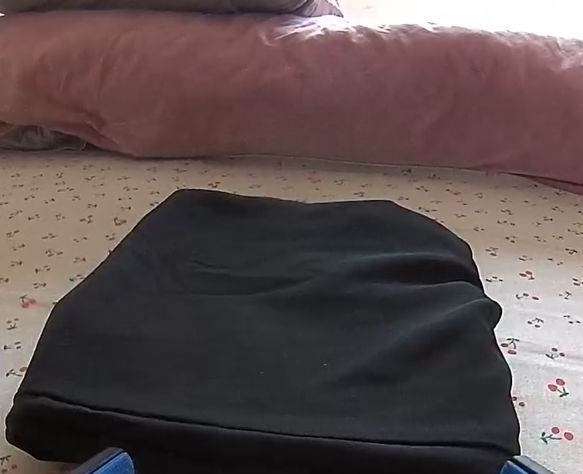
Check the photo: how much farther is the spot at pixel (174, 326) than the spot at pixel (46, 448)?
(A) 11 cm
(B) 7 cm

B

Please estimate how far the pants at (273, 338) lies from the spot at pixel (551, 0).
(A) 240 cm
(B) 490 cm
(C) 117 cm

A

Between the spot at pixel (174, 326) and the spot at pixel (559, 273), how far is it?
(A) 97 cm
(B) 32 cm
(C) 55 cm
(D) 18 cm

B

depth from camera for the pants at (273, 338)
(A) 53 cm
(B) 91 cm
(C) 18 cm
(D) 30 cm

D

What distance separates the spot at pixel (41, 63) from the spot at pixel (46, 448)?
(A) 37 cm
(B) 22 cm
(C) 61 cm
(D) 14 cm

C

